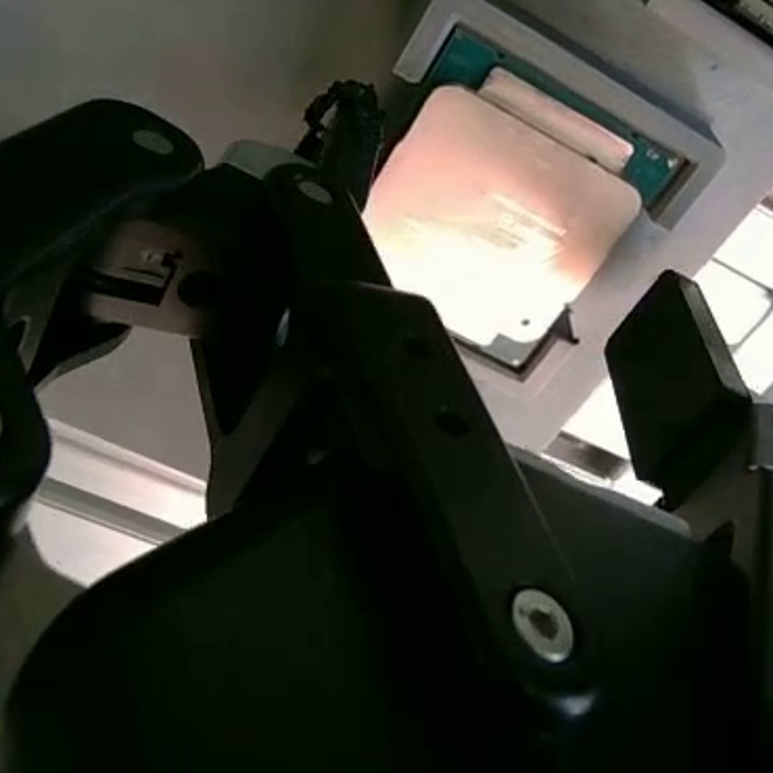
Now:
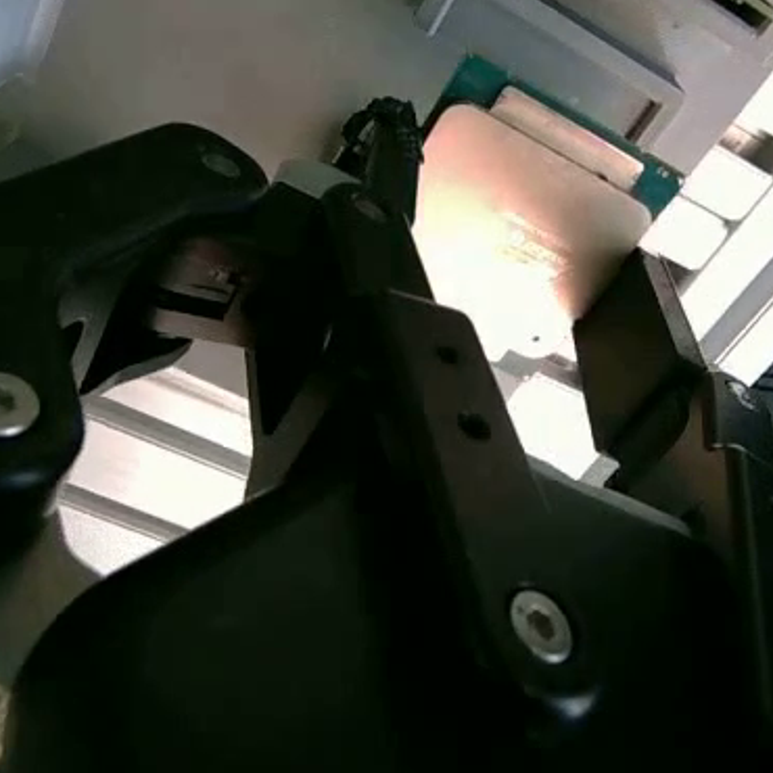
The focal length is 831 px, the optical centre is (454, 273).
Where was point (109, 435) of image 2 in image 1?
[57, 520]
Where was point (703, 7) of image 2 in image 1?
[752, 50]
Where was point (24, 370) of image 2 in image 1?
on the gripper
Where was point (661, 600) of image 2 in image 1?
on the gripper
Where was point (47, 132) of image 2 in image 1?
out of view
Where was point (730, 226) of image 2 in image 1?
out of view
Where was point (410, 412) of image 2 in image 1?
on the gripper
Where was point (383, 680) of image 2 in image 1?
on the gripper
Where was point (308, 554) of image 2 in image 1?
on the gripper
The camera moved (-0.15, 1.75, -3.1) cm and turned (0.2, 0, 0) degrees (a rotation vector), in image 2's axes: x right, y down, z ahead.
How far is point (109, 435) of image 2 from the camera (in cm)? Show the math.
In image 1: (57, 520)
Lens distortion: small
Corrected for the turn = (57, 520) rotated by (-0.2, 0, 0) degrees = (57, 523)
Disparity in y = 523 − 435 = 88 px
Pixels from centre = 523 − 273 = 250 px
Depth = (focal length × move down − pixels from centre × move ahead) ÷ disparity = (831 × 1.75 − 250 × (-3.1)) ÷ 88 = (1454.25 − (-775)) ÷ 88 = 2229.25 ÷ 88 = 25.3 cm
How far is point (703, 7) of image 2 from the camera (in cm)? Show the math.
In image 1: (752, 50)
Lens distortion: small
Corrected for the turn = (752, 50) rotated by (-0.2, 0, 0) degrees = (752, 53)
Disparity in x = 752 − 703 = 49 px
Pixels from centre = 752 − 454 = 298 px
Depth = (focal length × move right − pixels from centre × move ahead) ÷ disparity = (831 × (-0.15) − 298 × (-3.1)) ÷ 49 = (-124.65 − (-923.8)) ÷ 49 = 799.15 ÷ 49 = 16.3 cm
